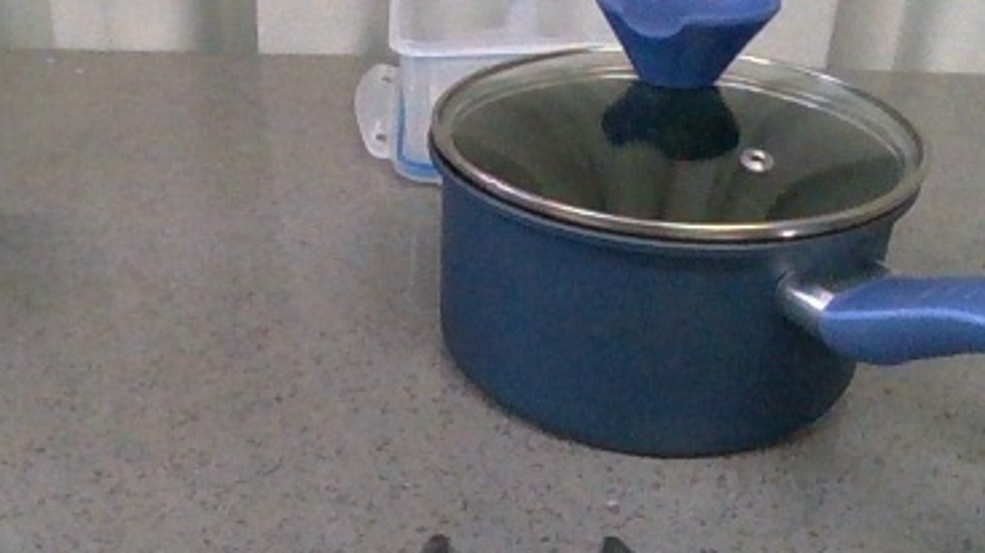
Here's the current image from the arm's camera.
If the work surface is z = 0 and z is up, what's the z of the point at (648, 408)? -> 0.9 inches.
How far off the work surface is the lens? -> 8.8 inches.
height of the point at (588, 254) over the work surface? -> 3.0 inches.
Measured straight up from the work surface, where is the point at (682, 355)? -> 1.8 inches.
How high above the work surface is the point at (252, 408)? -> 0.0 inches.
